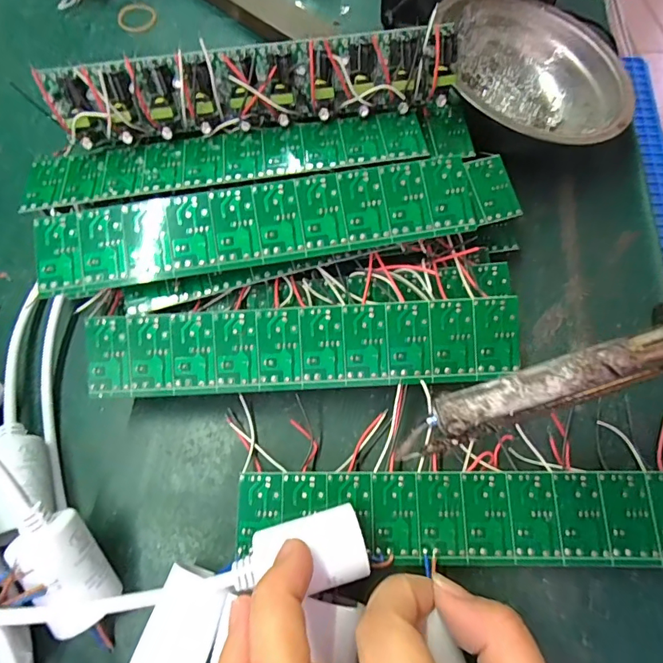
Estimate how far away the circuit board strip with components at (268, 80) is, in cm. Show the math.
Opposite edges: (47, 107), (454, 59)
Real size ≈ 20.6 cm
Size in pixels = √((454 - 47)² + (107 - 59)²) = 410 px
Focal length ≈ 450 px
Distance = focal length × real size / size in pixels = 450 × 20.6 / 410 = 22.6 cm
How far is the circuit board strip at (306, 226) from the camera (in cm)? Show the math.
Opposite edges: (37, 257), (510, 182)
Real size ≈ 23.5 cm
Size in pixels = √((510 - 37)² + (257 - 182)²) = 479 px
Distance = focal length × real size / size in pixels = 450 × 23.5 / 479 = 22.1 cm
